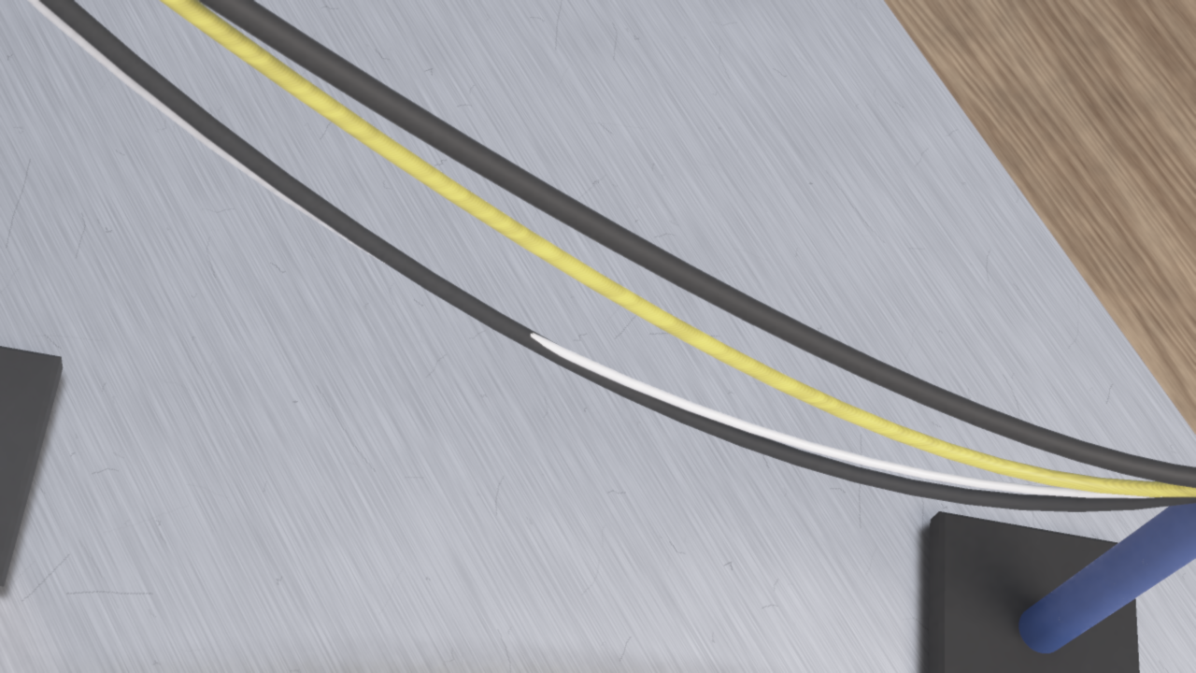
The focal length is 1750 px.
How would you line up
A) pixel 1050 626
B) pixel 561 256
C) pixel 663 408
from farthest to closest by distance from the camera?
pixel 1050 626 > pixel 663 408 > pixel 561 256

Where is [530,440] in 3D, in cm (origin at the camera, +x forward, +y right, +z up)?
(77.2, -3.0, -4.6)

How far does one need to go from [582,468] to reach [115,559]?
202mm

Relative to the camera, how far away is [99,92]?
0.805 m

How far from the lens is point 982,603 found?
766 mm

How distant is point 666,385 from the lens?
799 mm

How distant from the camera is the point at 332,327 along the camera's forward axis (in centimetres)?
77.7

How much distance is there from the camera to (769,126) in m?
0.877

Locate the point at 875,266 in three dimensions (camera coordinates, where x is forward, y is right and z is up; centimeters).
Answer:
(85.2, 13.5, 3.4)

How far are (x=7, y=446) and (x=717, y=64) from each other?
1.296ft

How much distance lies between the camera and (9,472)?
701 millimetres

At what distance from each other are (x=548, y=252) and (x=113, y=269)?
319 mm

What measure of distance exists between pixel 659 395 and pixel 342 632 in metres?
0.201

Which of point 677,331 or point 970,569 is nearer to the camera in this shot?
point 677,331

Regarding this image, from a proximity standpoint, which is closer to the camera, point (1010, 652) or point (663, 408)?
point (663, 408)

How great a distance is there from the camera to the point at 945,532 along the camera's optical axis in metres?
0.778

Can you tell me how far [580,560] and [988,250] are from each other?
0.273 meters

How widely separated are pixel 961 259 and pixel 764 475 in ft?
0.540

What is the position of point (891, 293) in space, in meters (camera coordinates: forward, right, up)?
(0.847, 0.143, 0.021)

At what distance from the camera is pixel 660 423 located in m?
0.789

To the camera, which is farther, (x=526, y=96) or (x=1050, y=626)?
(x=526, y=96)

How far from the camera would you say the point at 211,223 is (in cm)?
78.7

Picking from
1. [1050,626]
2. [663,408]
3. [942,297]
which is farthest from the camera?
[942,297]
